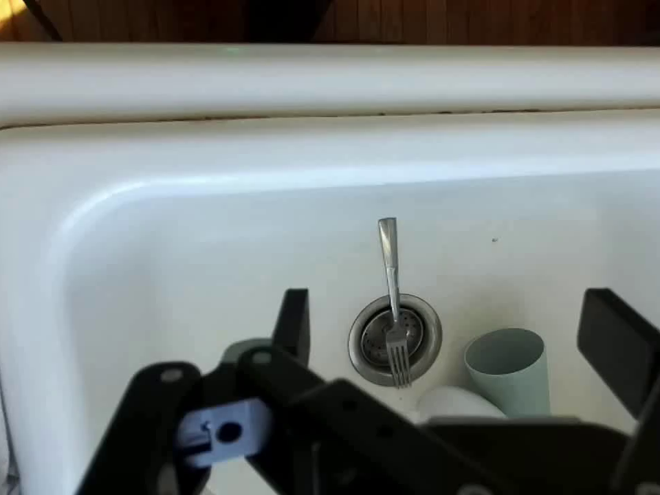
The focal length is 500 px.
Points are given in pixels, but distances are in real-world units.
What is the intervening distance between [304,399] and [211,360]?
462 millimetres

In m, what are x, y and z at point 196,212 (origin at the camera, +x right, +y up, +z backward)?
(-0.128, 0.033, -0.491)

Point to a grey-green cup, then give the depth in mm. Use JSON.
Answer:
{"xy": [513, 384], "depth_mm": 523}

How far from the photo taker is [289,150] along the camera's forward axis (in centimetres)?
32.6

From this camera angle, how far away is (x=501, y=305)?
1.952ft

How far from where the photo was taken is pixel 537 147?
1.172 ft

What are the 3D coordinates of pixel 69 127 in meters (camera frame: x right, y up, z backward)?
(-0.155, 0.072, -0.309)

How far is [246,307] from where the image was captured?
53.3cm

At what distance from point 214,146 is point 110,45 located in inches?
3.52

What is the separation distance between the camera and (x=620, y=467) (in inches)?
2.86

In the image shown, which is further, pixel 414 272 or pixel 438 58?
pixel 414 272

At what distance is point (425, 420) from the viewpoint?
1.772 ft

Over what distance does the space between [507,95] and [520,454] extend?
0.325m

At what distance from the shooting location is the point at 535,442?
89mm

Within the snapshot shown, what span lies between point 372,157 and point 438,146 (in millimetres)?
47

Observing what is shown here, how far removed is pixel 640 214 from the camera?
55.6 cm

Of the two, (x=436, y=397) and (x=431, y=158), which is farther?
(x=436, y=397)

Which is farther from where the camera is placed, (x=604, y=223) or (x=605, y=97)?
(x=604, y=223)

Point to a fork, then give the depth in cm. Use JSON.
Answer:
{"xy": [392, 275], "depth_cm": 56.6}
